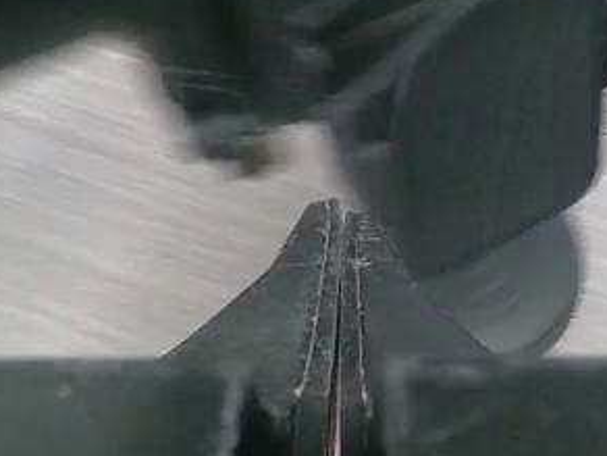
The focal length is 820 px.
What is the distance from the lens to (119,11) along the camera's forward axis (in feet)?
0.425

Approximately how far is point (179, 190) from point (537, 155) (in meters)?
0.230

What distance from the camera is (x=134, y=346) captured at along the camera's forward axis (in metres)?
0.405

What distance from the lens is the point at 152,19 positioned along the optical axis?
122 millimetres

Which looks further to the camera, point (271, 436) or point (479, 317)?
point (479, 317)

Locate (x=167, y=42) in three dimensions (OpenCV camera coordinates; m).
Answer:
(-0.021, -0.029, 0.126)

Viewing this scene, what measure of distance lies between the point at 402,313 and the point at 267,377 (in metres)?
0.025

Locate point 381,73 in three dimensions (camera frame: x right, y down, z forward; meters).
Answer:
(0.017, -0.032, 0.169)

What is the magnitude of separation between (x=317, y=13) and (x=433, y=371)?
0.424 feet

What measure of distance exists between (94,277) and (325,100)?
28.7cm

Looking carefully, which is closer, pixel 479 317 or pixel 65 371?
pixel 65 371

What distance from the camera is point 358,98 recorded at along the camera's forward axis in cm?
16.7

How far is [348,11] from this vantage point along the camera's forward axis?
0.530 feet

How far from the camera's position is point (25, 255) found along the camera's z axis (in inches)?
17.03

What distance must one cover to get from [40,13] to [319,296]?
0.062 m

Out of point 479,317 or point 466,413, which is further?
point 479,317

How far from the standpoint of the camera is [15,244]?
1.429 ft

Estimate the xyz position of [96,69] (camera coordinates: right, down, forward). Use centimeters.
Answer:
(-12.0, -9.2, 47.5)

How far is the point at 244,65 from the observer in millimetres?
137

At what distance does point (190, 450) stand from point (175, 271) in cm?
38.2

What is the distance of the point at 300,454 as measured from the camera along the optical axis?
0.211 feet
